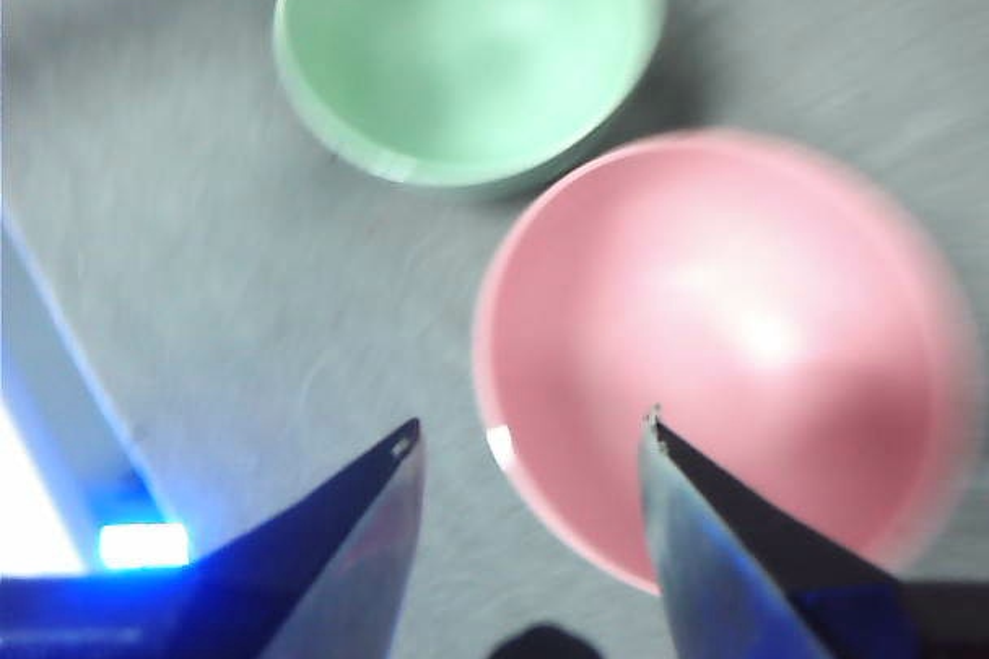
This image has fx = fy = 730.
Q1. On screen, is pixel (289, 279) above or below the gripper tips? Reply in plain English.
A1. In the image, pixel (289, 279) is above the gripper tips.

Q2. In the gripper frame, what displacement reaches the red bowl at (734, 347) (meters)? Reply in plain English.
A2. Using the gripper's own axes, the move from the fingertips to the red bowl at (734, 347) is 0.083 m to the right, 0.056 m down and 0.157 m forward.

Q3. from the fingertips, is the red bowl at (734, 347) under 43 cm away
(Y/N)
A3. Y

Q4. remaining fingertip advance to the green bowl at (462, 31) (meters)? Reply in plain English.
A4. The green bowl at (462, 31) lies ahead of the gripper tips, along the gripper axis, by 0.249 m.

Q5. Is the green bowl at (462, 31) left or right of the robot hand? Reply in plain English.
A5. The green bowl at (462, 31) lies to the gripper's left.

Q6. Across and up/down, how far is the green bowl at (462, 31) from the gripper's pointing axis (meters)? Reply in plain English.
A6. To line the gripper up with the green bowl at (462, 31) in its own frame, it should move 0.032 m to the left and 0.063 m up.

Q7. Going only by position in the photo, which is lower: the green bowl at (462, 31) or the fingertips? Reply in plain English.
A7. The fingertips are lower in the photo.

